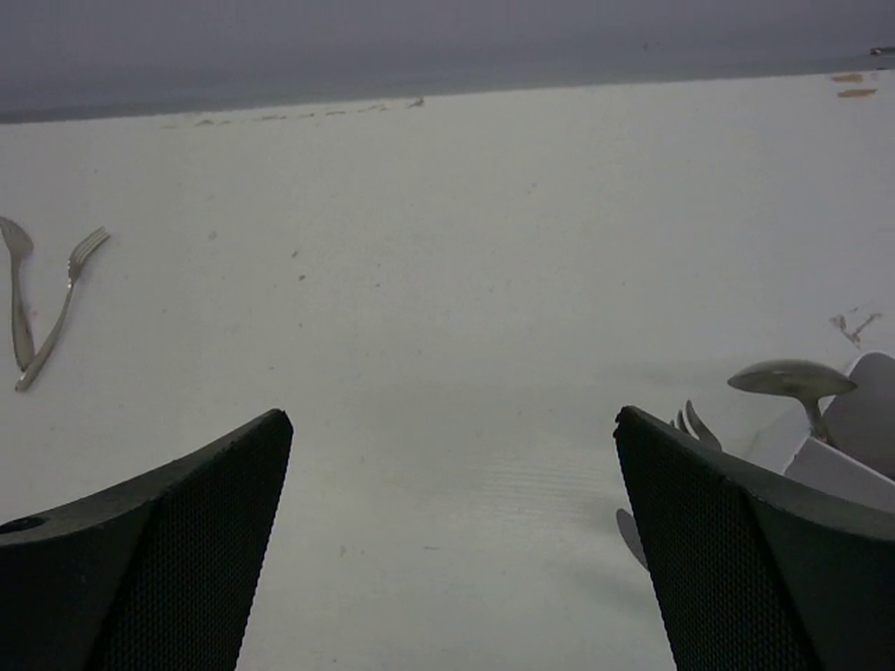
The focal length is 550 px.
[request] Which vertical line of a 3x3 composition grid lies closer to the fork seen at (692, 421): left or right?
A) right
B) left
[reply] A)
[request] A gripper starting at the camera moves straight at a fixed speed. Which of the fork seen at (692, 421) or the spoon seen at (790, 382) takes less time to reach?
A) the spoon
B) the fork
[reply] A)
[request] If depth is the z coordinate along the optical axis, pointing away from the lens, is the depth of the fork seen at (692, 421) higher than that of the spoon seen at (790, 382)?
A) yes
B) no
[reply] A)
